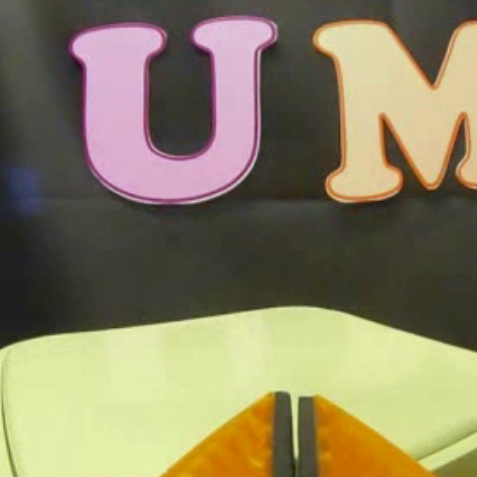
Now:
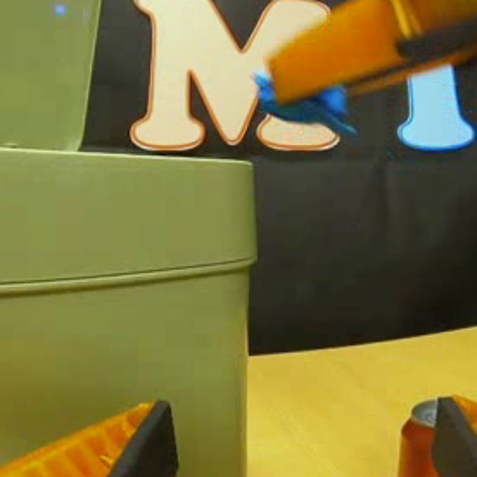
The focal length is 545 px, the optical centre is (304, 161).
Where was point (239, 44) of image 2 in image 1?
[429, 78]
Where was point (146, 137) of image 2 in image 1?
[341, 189]
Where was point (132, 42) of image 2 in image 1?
[317, 88]
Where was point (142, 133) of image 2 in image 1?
[338, 186]
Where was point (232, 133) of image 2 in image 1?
[431, 177]
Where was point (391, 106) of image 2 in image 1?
out of view
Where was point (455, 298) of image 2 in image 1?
out of view
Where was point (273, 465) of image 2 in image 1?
out of view
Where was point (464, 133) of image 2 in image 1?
out of view
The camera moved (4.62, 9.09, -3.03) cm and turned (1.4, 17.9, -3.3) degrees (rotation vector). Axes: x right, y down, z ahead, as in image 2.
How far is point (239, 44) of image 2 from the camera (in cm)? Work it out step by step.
In image 1: (429, 78)
Lens distortion: too large to triangulate
Estimated depth ~ 83.1 cm
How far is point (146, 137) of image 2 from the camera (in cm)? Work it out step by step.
In image 1: (341, 189)
Lens distortion: too large to triangulate
Estimated depth ~ 76.1 cm
